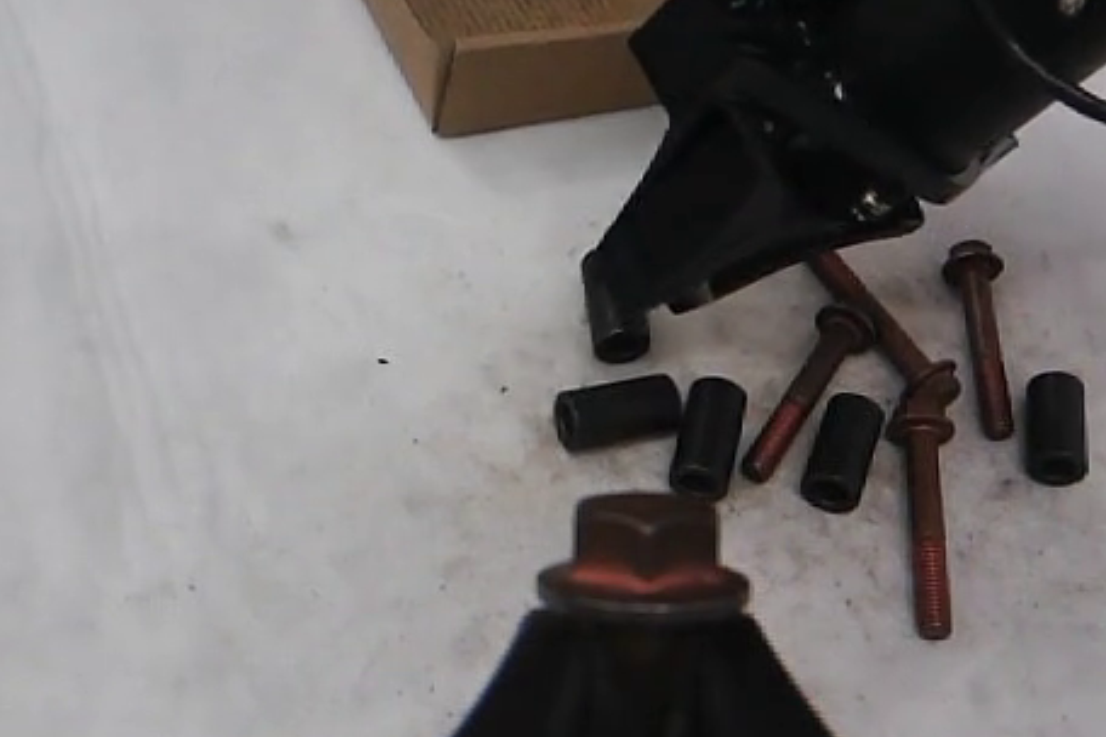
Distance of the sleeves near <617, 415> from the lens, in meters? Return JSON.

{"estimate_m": 0.336}

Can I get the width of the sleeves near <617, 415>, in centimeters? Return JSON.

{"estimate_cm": 1.7}

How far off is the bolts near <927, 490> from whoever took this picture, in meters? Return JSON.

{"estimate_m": 0.354}

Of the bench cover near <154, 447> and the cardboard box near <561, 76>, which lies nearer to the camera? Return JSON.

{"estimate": "bench cover"}

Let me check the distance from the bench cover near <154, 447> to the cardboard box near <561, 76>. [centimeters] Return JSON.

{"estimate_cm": 18.1}

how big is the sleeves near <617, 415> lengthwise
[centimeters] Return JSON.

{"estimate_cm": 3.6}

